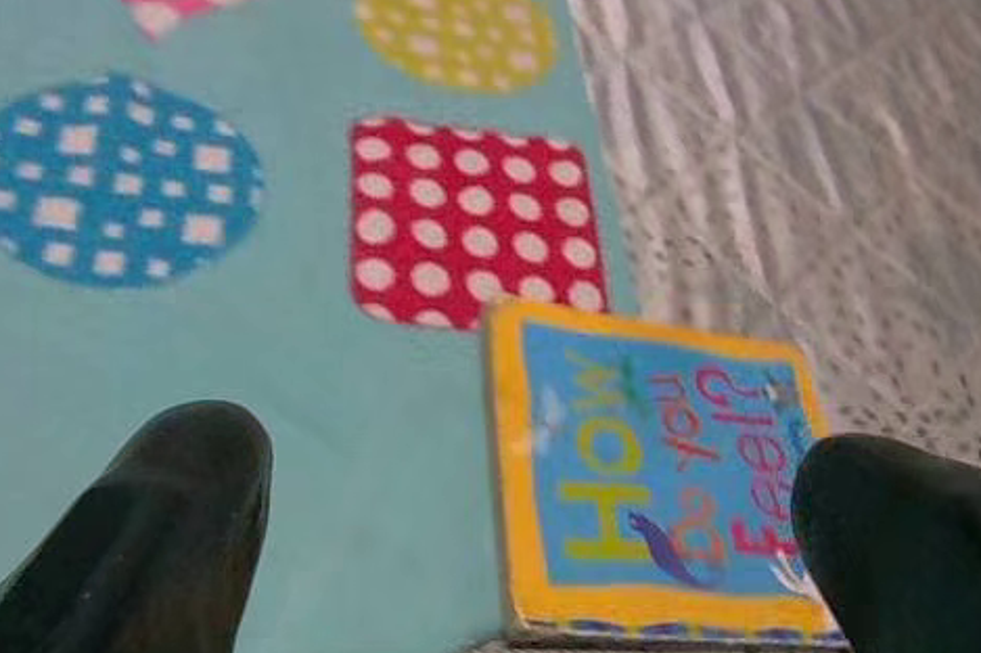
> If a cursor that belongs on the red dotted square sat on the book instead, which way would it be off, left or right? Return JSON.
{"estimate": "right"}
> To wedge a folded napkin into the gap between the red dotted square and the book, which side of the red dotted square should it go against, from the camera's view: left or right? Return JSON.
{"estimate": "right"}
